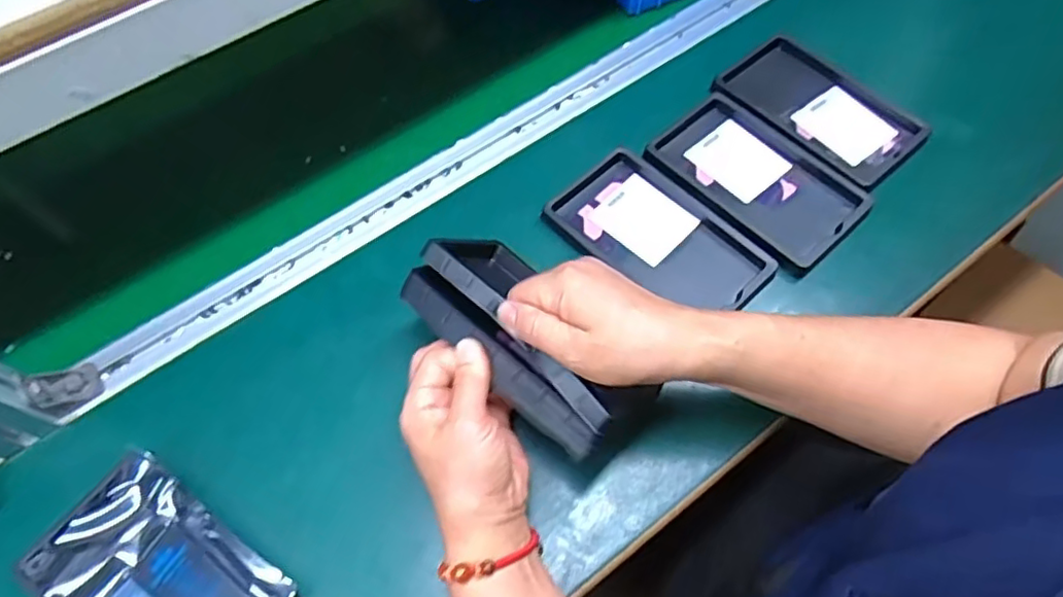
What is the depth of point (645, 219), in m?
0.487
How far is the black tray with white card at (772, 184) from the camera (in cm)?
52.1
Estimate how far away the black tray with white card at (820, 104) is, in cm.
55.3
